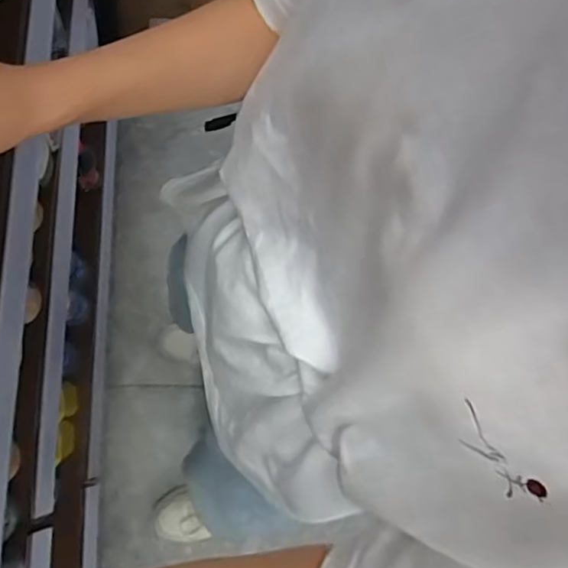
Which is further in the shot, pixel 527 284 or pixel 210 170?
pixel 210 170

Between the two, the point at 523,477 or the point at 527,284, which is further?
the point at 523,477

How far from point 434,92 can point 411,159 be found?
3.0cm

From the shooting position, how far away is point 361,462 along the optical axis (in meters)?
0.338

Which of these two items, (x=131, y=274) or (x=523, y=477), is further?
(x=131, y=274)

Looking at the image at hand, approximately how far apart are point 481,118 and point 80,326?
1.027 m

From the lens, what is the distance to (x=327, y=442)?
387 millimetres

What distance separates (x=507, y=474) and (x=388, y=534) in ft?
0.255

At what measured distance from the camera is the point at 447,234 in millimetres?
252

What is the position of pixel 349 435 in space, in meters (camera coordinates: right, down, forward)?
(0.031, 0.078, 0.359)

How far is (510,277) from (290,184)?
0.156 meters

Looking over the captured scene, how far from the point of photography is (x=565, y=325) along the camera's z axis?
0.227 metres

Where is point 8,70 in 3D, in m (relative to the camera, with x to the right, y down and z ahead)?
(-0.147, -0.113, 0.287)

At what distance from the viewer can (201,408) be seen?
1407 mm

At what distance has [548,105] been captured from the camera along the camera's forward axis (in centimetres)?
21.2

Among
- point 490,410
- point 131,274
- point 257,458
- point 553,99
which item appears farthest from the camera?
point 131,274

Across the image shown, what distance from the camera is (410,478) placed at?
308mm

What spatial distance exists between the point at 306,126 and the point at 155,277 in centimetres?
109.7

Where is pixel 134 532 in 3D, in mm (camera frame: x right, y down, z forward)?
(-316, 494, 1306)

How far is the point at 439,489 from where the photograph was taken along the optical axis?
0.296 metres

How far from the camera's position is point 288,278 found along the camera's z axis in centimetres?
38.8

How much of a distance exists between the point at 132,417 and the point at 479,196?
1220mm

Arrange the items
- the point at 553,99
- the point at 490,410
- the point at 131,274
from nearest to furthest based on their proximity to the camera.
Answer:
the point at 553,99 → the point at 490,410 → the point at 131,274
